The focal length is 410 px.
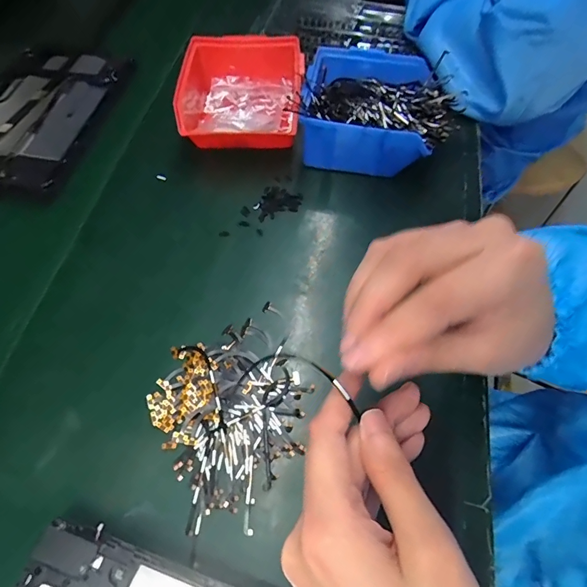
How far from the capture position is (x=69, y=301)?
375mm

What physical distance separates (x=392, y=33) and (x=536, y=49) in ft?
0.71

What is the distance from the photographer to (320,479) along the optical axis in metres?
0.15

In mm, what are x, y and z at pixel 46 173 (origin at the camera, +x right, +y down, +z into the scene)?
(-262, -128, 435)

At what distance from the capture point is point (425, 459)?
30.9 cm

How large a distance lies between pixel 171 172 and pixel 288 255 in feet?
0.55

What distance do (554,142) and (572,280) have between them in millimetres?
622

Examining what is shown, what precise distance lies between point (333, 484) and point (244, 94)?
481 mm

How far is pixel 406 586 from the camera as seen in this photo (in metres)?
0.13

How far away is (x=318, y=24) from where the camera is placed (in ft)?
1.90

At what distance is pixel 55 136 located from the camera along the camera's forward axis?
18.32 inches

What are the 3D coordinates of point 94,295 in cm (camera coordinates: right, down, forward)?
(-18.4, 0.2, 38.0)

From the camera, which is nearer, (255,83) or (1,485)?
(1,485)

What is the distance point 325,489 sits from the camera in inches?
5.71

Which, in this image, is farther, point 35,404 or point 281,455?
point 35,404

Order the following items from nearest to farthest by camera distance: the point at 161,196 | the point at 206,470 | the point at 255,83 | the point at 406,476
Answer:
the point at 406,476 → the point at 206,470 → the point at 161,196 → the point at 255,83

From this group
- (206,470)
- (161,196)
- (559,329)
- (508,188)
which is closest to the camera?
(559,329)

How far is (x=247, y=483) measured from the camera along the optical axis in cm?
29.3

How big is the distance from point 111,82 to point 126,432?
429mm

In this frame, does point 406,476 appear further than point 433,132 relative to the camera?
No

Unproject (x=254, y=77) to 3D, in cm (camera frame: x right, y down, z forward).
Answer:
(-4.7, -26.2, 49.7)

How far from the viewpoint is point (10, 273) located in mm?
376

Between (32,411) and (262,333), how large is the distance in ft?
0.64
